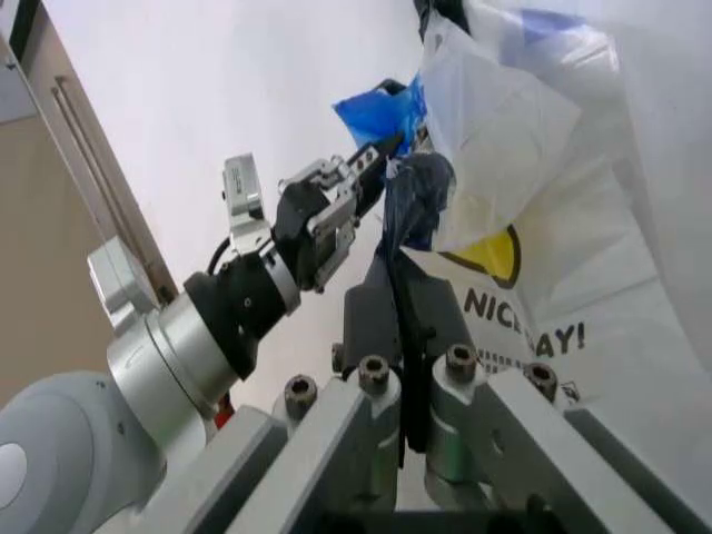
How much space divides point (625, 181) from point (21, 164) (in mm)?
2330

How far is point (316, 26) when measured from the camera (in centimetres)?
52.4

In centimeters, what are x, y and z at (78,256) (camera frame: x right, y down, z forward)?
(-141.6, -5.1, 185.0)

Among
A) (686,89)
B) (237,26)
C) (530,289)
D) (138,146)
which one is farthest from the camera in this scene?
(138,146)

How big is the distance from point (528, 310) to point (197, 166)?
0.642 metres

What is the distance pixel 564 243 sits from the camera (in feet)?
1.442

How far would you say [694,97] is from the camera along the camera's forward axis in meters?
0.357

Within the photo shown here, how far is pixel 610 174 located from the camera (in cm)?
39.1

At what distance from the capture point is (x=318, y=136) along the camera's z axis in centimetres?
58.0

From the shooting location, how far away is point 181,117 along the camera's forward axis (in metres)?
0.715

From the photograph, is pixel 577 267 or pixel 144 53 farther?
pixel 144 53

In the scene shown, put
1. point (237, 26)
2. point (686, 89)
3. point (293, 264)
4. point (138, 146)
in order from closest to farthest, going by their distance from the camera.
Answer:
point (293, 264) < point (686, 89) < point (237, 26) < point (138, 146)

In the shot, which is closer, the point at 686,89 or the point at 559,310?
the point at 686,89

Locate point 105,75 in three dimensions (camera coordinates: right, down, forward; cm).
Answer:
(-54.6, -32.1, 79.1)

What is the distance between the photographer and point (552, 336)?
467 millimetres

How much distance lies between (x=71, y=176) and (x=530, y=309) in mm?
2274

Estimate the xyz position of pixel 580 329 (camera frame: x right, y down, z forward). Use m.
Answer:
(0.288, 0.057, 0.455)

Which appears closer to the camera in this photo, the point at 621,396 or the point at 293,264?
the point at 293,264

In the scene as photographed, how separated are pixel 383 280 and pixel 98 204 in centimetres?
274.4

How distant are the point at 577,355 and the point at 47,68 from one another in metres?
2.944

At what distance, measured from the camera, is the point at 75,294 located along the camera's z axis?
5.914 ft

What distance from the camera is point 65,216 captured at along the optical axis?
1.836m

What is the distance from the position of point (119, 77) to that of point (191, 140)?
21.6cm
